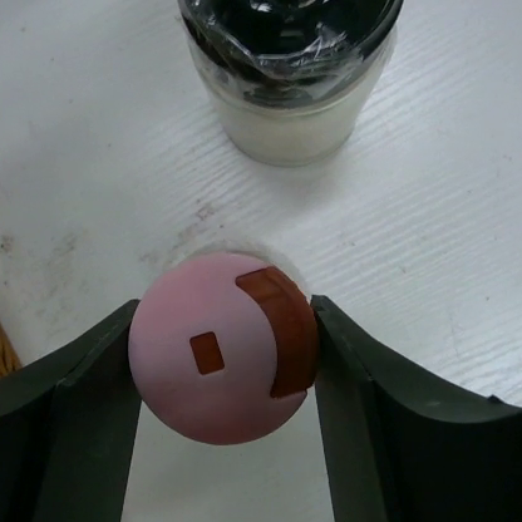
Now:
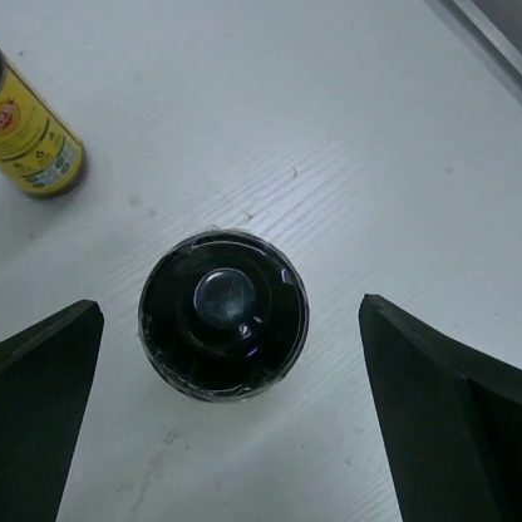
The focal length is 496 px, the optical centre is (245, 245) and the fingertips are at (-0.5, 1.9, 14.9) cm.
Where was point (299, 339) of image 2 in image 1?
[384, 16]
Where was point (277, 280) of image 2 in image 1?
out of view
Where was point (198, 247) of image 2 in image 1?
out of view
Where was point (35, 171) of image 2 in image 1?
out of view
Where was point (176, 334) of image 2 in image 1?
out of view
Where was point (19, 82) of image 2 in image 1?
out of view
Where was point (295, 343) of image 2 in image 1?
[379, 17]
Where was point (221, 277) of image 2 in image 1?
out of view
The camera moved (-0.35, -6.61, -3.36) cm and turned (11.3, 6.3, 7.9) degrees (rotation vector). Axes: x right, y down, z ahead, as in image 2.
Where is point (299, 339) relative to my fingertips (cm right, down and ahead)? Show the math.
Match in image 1: (384, 16)
Lens distortion: small
Corrected for the turn = (384, 16) rotated by (-11.3, -6.3, -7.9) degrees = (296, 118)
Disparity in y = 118 - 339 = -221 px
Pixels from centre = 118 - 245 = -127 px
Depth = (focal length × move down - pixels from centre × move ahead) / disparity = (496 × (-6.61) - (-127) × (-3.36)) / (-221) = (-3278.56 - 426.72) / (-221) = -3705.28 / (-221) = 16.8 cm
Right of the camera = (x - centre x) × depth / focal length = (299 - 245) × 16.8 / 496 = 1.8 cm
Down from the camera = (y - centre y) × depth / focal length = (339 - 245) × 16.8 / 496 = 3.2 cm
Offset = (right, down, depth) - fingertips = (1.8, 3.2, 16.8) - (-0.5, 1.9, 14.9) = (2.3, 1.3, 1.9) cm
Between the fingers? no
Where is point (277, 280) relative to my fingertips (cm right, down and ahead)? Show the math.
Match in image 1: out of view, so can't triangulate
Depth by eye ≈ 16.1 cm
Right of the camera = (x - centre x) × depth / focal length = (277 - 245) × 16.1 / 496 = 1.0 cm
Down from the camera = (y - centre y) × depth / focal length = (280 - 245) × 16.1 / 496 = 1.1 cm
Offset = (right, down, depth) - fingertips = (1.0, 1.1, 16.1) - (-0.5, 1.9, 14.9) = (1.5, -0.8, 1.2) cm
Between the fingers? maybe
